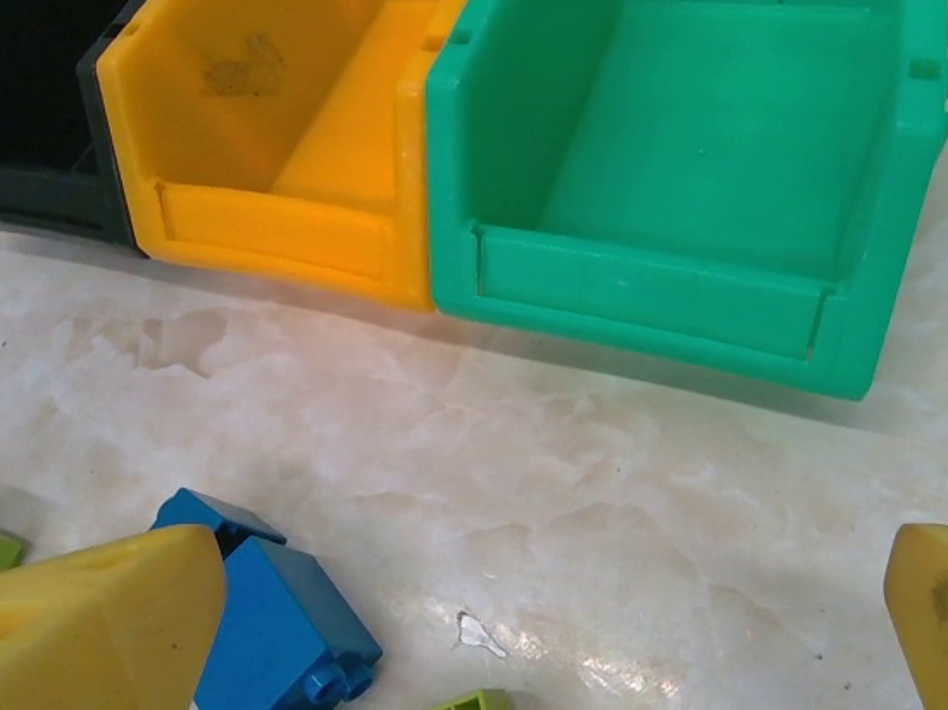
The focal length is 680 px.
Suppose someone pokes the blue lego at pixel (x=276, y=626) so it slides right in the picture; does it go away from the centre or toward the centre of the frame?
toward the centre

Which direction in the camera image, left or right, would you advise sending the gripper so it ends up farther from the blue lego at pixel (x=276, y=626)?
right

